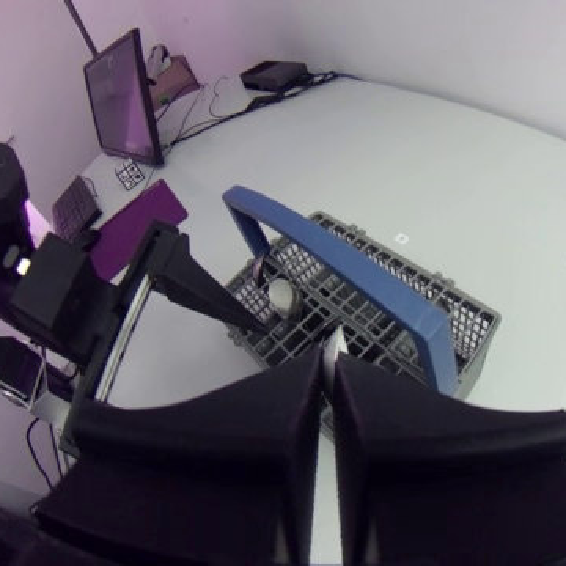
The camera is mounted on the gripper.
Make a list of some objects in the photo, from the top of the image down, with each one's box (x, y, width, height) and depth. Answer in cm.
- black computer monitor: [85, 28, 79, 137], 81.1 cm
- brown box: [151, 55, 47, 55], 188.6 cm
- black keyboard: [53, 176, 49, 65], 85.2 cm
- purple laptop: [90, 179, 99, 101], 69.3 cm
- black computer mouse: [72, 228, 29, 24], 69.7 cm

